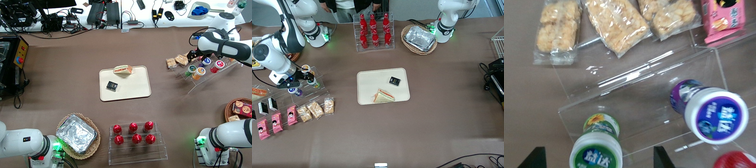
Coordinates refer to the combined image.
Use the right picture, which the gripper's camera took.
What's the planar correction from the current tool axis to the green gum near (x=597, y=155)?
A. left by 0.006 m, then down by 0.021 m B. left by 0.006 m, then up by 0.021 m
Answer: A. left by 0.006 m, then down by 0.021 m
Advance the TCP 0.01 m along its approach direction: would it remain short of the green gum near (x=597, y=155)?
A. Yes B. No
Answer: A. Yes
